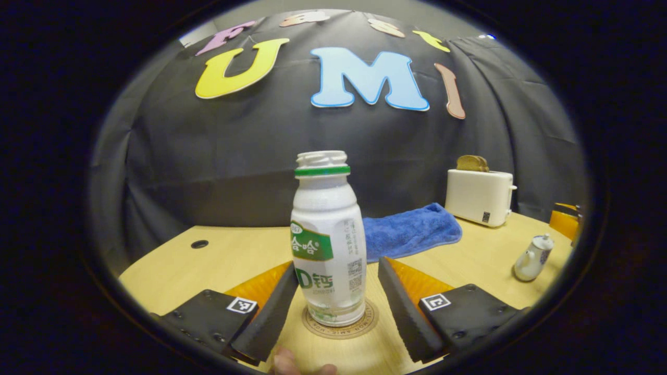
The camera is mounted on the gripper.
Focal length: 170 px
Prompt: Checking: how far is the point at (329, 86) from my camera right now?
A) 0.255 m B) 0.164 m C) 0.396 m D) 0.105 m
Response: C

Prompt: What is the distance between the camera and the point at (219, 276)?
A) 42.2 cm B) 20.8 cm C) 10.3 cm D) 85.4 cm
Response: B

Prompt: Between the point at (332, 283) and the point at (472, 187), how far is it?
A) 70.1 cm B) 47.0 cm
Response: B

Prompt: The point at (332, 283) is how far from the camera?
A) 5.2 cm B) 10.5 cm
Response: B

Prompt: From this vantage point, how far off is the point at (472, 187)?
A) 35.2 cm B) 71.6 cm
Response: A

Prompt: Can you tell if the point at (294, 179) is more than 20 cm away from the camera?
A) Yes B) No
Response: A

